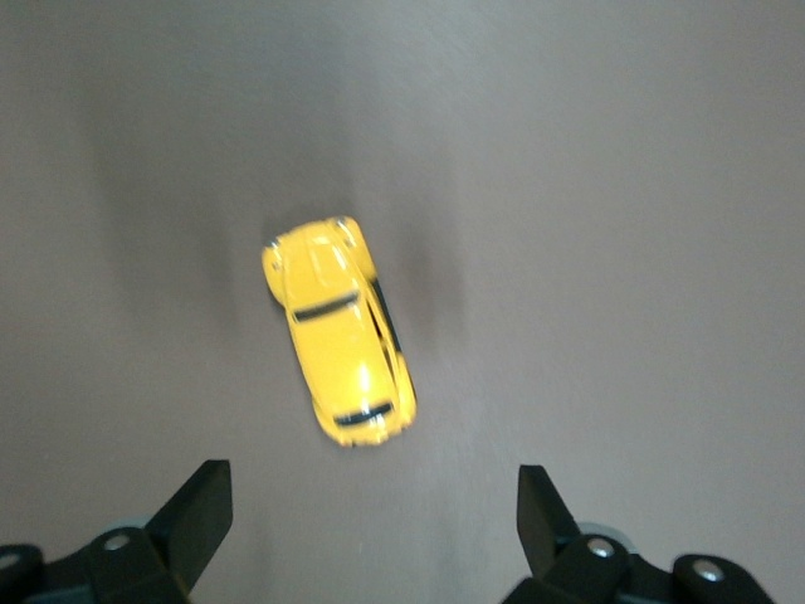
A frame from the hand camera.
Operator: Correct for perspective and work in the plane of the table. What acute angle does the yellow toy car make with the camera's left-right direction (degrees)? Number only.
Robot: 70
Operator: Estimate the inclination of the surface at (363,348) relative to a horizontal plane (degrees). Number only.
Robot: 7
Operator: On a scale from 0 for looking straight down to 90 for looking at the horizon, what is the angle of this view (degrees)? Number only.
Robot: 5
